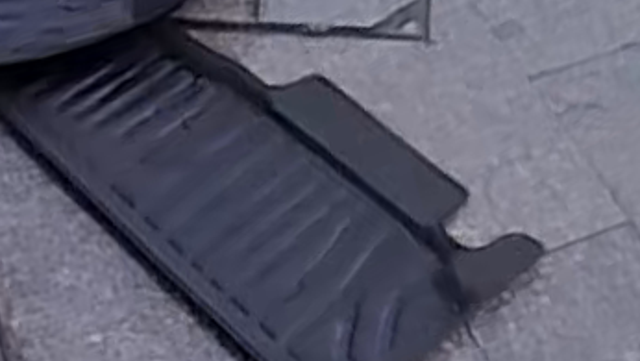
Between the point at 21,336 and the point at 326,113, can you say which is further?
the point at 326,113

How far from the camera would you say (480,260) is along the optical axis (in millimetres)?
1642

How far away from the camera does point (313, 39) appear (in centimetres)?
191.0

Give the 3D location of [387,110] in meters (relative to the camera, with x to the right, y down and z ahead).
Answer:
(0.107, -0.111, 1.834)

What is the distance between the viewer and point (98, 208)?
1.72m

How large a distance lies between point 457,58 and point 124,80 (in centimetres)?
55.0

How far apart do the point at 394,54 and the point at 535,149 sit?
0.972 feet

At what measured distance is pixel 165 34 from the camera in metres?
1.90

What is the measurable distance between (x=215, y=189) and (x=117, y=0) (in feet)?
1.46

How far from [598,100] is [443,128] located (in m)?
0.25

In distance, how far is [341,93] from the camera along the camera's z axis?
184.7 centimetres

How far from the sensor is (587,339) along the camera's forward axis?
156.4cm

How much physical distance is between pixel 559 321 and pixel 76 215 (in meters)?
0.73

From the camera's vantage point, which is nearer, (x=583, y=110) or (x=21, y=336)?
(x=21, y=336)

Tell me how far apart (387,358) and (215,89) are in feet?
1.88

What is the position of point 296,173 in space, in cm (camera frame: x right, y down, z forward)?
(-3.7, -1.1, 175.4)

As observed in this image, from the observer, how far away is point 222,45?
1.91 meters

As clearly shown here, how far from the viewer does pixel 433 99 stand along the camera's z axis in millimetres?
1841

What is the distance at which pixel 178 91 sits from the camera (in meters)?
1.85

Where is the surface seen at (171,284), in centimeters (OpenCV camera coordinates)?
(-21.7, 15.1, 162.6)
